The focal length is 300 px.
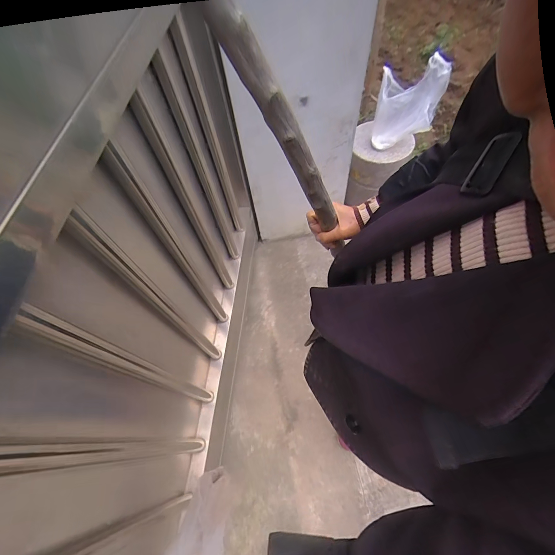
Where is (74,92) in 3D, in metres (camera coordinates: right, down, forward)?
(-0.573, -0.523, 0.843)

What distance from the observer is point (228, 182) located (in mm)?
983

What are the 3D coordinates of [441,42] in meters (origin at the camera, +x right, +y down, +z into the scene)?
(0.514, -0.736, 0.935)

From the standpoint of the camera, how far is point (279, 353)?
119.6 cm

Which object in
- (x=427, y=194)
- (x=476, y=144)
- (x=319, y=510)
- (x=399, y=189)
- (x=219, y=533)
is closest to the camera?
(x=476, y=144)

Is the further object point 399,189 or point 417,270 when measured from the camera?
point 399,189

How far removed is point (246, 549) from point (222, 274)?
85.2 cm

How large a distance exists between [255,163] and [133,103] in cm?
61.5

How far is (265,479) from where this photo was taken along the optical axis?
1.01 metres

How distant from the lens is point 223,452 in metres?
1.05

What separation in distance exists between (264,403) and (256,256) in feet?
2.12

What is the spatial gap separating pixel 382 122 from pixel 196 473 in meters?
1.28

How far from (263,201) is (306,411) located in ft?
2.72

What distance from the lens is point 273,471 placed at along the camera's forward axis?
102.4 cm

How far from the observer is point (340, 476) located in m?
0.99

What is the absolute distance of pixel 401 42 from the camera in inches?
79.02

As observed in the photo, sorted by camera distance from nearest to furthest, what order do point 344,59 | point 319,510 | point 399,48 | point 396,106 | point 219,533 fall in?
point 219,533 < point 344,59 < point 319,510 < point 396,106 < point 399,48

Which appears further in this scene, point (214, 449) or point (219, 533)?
point (214, 449)

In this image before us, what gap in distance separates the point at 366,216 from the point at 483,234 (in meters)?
0.31

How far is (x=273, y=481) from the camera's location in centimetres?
100.7

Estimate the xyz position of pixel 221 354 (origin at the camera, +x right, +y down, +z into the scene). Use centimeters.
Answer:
(-17.6, 24.4, 94.6)

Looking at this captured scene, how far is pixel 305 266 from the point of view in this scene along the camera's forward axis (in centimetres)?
138.1

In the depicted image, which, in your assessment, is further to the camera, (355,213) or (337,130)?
(337,130)
